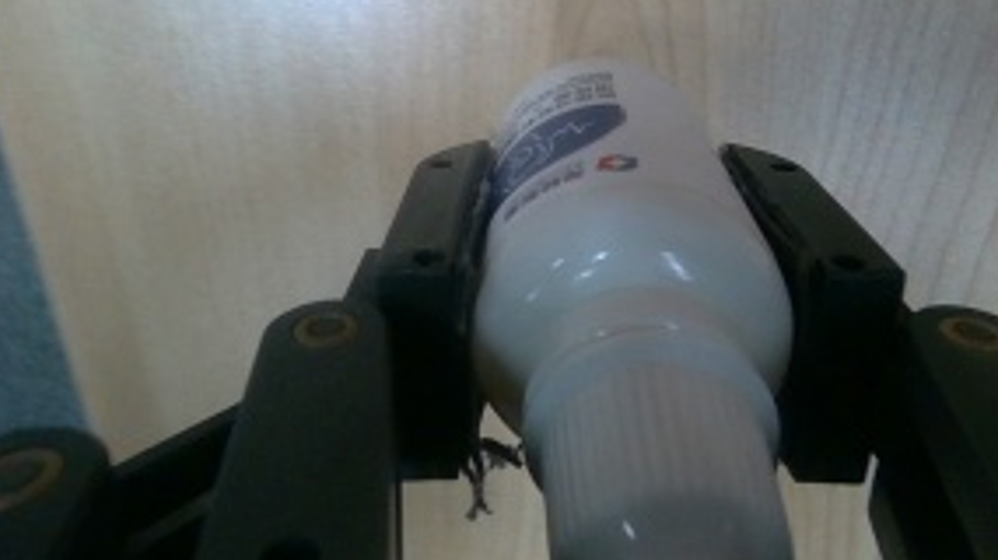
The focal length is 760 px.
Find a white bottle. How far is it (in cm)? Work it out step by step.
Position in the image: (635, 306)
Opposite edges: (477, 327), (789, 327)
Apparent span = 789 - 477 = 312 px
Real span ≈ 3.1 cm
Distance = focal length * real span / apparent span = 760 * 3.1 / 312 = 7.6 cm
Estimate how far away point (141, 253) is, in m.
0.167
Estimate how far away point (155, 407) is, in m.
0.186
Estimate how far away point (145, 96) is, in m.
0.151
